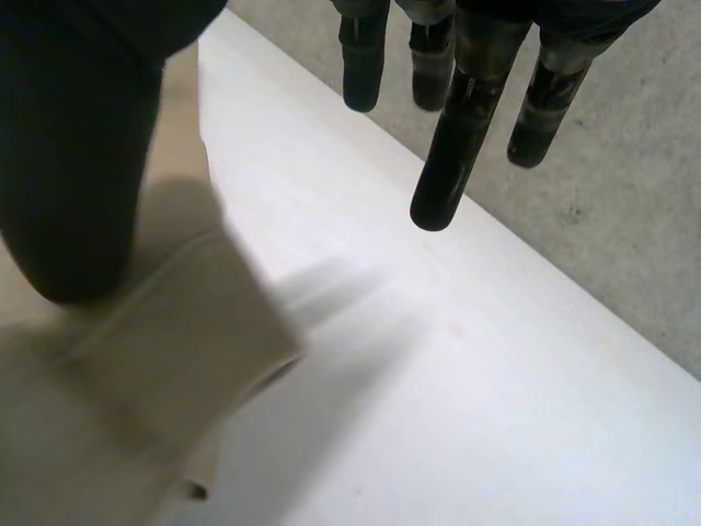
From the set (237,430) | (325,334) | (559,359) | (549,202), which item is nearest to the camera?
(237,430)

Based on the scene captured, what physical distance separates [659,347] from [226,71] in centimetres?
68.0

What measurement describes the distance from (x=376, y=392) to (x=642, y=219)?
490 mm

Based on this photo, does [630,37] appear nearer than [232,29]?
Yes

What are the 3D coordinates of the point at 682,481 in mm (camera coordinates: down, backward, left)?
(181, -349, -274)

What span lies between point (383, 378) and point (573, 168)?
46.9cm

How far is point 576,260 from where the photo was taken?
0.606 meters

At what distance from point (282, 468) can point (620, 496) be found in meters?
0.248

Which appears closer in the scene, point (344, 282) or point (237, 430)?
point (237, 430)

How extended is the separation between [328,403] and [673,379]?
0.503 metres

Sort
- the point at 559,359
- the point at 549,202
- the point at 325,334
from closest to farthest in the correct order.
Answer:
the point at 325,334 < the point at 559,359 < the point at 549,202

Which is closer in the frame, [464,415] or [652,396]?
[464,415]

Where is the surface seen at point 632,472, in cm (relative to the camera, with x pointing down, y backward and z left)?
(16.0, -32.1, -21.5)

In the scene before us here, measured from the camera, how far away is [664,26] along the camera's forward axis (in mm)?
499

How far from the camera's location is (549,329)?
441 millimetres

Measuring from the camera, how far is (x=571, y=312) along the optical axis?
1.669 ft

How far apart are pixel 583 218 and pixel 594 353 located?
21.7 cm

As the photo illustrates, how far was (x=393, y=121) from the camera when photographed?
70.4 centimetres

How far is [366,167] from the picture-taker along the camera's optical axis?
0.543 meters

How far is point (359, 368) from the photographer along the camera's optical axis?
26.3 cm

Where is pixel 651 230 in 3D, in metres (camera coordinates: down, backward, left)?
(-0.037, -0.552, -0.393)

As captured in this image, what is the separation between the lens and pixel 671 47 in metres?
0.499

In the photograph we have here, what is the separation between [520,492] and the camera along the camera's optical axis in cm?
24.8
